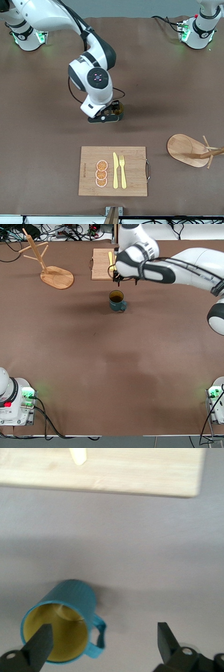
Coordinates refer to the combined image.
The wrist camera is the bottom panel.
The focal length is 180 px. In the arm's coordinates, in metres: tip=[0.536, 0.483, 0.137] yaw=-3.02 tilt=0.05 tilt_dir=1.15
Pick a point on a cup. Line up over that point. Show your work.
Cup: at (67, 623)
Where the gripper would land: (112, 583)
Offset right in the picture ≈ -0.073 m
Offset up in the picture ≈ -0.059 m
Picture right, in the arm's axes = (cos(yaw), sin(yaw)) = (cos(-3.02), sin(-3.02)) = (-0.993, -0.121)
Picture up, in the arm's axes = (-sin(yaw), cos(yaw)) = (0.121, -0.993)
Move = offset right * picture right + offset up * picture up = -0.073 * (-0.993, -0.121) + (-0.059) * (0.121, -0.993) = (0.065, 0.067) m
Target = tip + move = (0.536, 0.483) + (0.065, 0.067) = (0.601, 0.550) m
Distance to move = sqrt(0.065^2 + 0.067^2) = 0.093 m
Lined up to begin with (within 0.02 m)? 0.093 >= 0.02, so no
